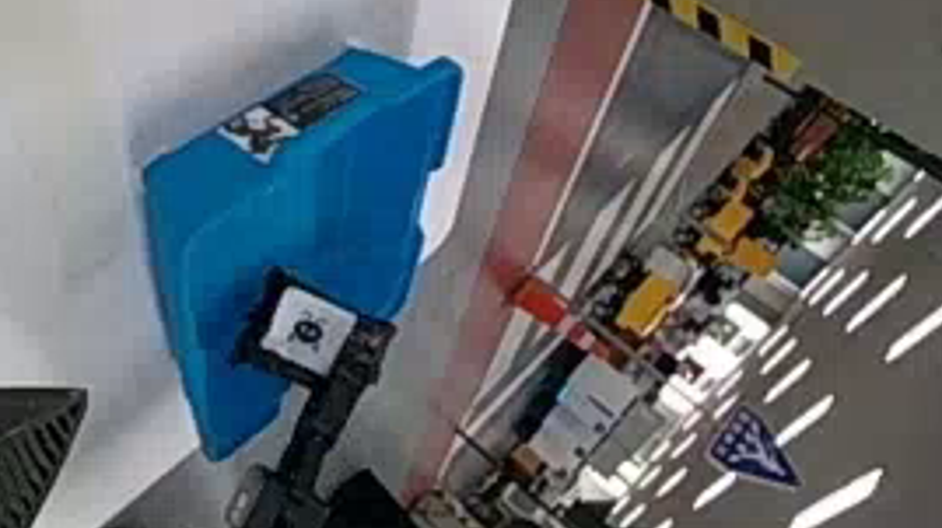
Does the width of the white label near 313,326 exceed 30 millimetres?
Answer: yes
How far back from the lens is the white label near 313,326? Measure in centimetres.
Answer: 53.5 centimetres
